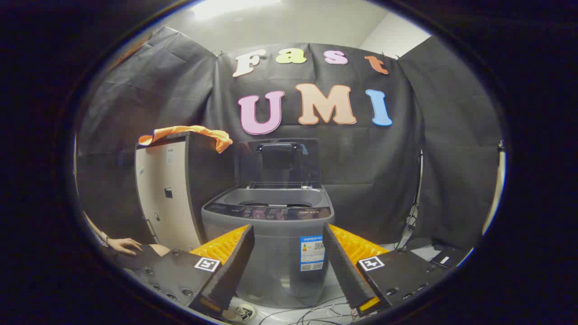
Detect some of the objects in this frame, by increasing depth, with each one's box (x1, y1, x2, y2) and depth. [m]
gray washing machine: [201, 139, 334, 308], 0.580 m
colorful foam letter: [296, 84, 356, 125], 0.739 m
colorful foam letter: [366, 89, 392, 126], 0.743 m
black curtain: [204, 43, 423, 243], 0.781 m
colorful foam letter: [238, 91, 284, 135], 0.831 m

